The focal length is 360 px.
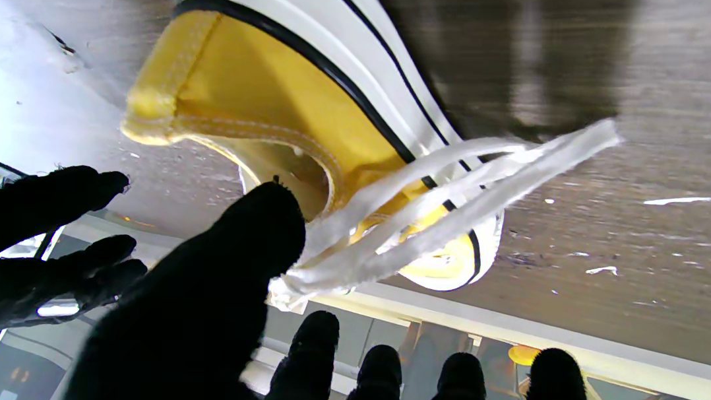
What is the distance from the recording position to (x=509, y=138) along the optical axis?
0.167 meters

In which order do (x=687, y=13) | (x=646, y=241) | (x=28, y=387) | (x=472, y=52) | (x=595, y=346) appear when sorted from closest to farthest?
(x=687, y=13) < (x=472, y=52) < (x=646, y=241) < (x=595, y=346) < (x=28, y=387)

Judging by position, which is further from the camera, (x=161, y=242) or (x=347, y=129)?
(x=161, y=242)

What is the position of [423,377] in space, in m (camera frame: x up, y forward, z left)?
(-0.261, 0.518, -0.100)

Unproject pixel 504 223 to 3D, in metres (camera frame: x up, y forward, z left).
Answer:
(-0.017, 0.252, -0.106)

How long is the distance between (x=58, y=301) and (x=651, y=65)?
0.304 m

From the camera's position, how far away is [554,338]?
47.4 cm

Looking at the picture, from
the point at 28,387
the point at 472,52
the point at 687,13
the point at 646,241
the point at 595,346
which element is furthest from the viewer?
the point at 28,387

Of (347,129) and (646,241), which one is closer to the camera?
(347,129)

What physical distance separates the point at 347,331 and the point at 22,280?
467mm

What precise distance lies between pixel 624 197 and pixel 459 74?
0.365 ft

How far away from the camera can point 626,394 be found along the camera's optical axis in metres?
0.430

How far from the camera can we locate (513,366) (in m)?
0.483

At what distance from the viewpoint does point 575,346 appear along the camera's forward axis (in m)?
0.461

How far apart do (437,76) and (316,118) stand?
0.062 m

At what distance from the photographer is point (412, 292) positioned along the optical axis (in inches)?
22.24

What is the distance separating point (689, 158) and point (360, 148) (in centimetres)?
13.2

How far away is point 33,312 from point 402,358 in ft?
1.502

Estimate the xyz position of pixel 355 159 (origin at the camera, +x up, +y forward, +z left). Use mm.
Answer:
(14, 126, 0)

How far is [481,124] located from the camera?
16.7 cm

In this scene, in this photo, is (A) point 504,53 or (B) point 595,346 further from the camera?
(B) point 595,346

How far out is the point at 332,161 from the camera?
0.123 metres

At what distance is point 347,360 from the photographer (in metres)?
0.569
